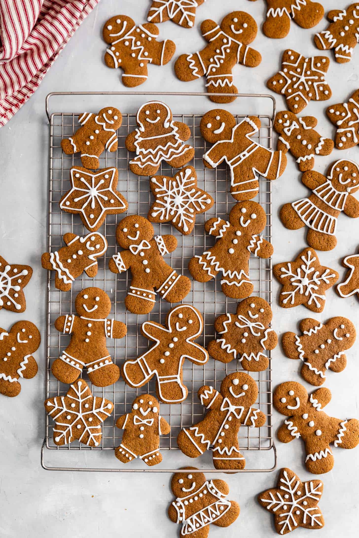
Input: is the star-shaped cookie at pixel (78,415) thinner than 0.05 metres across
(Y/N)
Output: N.
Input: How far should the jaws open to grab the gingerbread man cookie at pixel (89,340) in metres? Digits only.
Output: 0.074
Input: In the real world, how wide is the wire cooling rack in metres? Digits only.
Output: 0.254
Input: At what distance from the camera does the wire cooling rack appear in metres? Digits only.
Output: 0.560
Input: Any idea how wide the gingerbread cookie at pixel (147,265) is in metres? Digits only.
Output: 0.075
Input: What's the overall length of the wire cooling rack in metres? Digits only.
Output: 0.429
